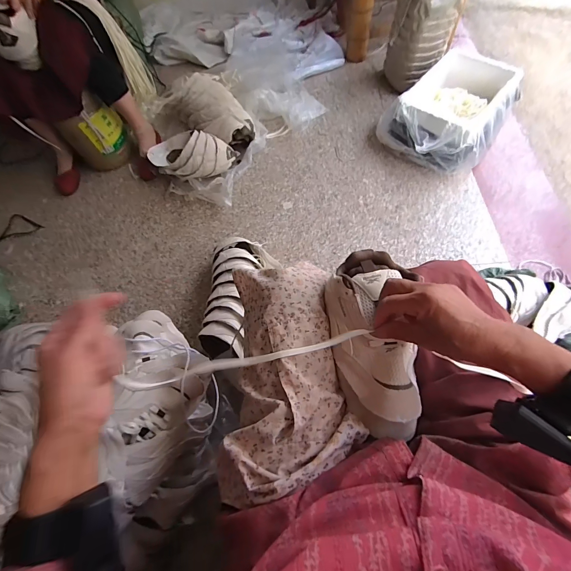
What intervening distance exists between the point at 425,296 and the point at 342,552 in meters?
0.216

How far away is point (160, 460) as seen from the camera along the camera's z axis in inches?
20.90

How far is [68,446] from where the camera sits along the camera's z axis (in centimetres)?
26.4

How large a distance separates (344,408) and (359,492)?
122mm

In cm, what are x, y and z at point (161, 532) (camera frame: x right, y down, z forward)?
(-23.1, 45.8, 56.7)

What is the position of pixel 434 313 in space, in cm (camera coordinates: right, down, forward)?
(14.6, 2.8, 29.7)

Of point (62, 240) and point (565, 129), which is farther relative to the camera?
point (565, 129)

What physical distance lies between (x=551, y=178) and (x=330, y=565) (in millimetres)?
1287

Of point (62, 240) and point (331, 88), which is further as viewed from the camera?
point (331, 88)

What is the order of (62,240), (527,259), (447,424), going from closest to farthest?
(447,424) → (527,259) → (62,240)

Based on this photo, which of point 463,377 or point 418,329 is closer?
point 418,329

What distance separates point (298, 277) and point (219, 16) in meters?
1.818

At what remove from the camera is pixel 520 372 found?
269mm

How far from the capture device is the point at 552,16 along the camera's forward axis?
1487 mm

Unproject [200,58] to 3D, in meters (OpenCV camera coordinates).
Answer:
(-0.385, -1.026, 1.382)

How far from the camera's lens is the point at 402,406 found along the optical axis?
1.113 ft

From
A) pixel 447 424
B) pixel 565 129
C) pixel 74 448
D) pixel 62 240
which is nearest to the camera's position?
pixel 74 448

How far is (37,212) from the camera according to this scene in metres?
1.102

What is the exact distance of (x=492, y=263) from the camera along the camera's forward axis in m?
0.885

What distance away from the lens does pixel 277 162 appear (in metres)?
1.117

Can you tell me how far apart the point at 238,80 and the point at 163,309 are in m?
1.005

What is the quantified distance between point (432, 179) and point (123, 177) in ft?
3.634

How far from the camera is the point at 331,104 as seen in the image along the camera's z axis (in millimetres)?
1235
